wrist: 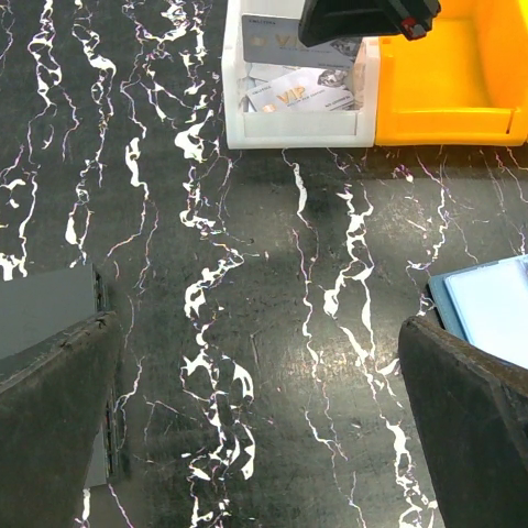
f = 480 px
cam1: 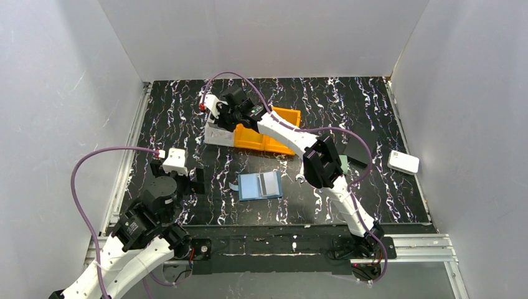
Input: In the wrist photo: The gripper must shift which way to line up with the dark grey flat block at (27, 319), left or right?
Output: Left.
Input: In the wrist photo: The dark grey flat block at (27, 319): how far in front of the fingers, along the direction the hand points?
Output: It's 4in.
